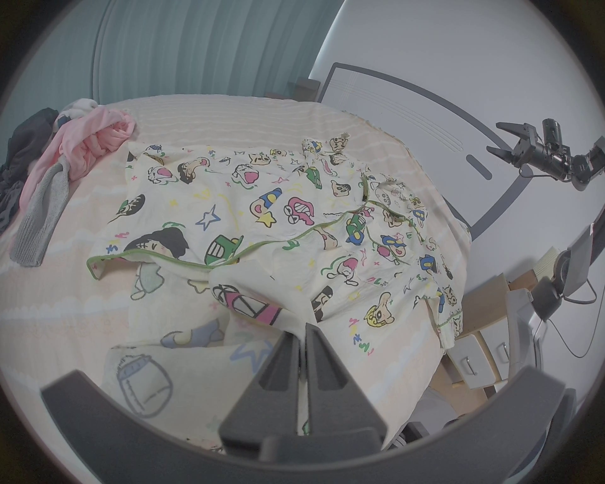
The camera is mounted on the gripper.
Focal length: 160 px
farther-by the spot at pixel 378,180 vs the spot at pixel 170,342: 270mm
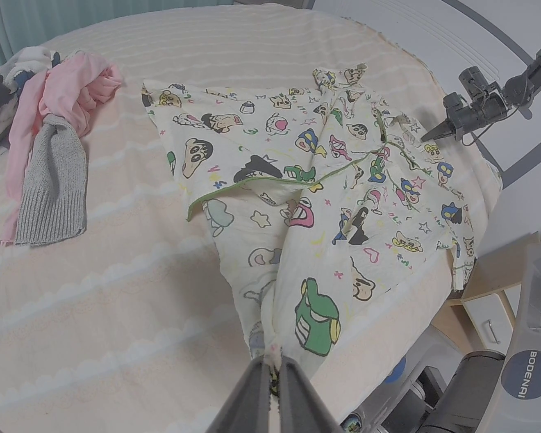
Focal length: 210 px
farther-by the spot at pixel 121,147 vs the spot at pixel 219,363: 95mm
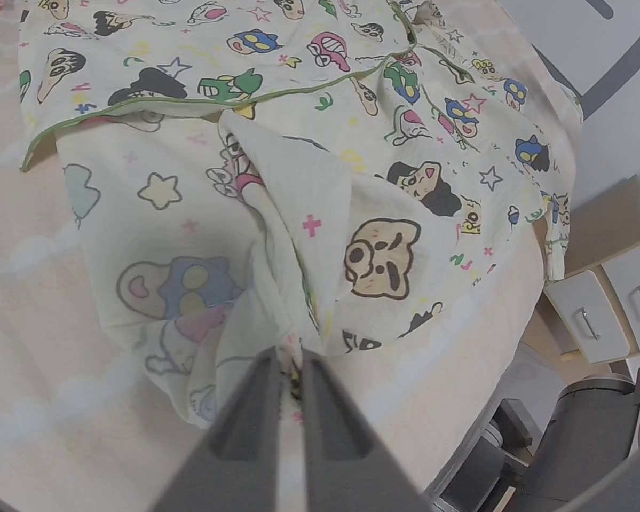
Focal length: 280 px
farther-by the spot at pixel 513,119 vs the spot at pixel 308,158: 133mm
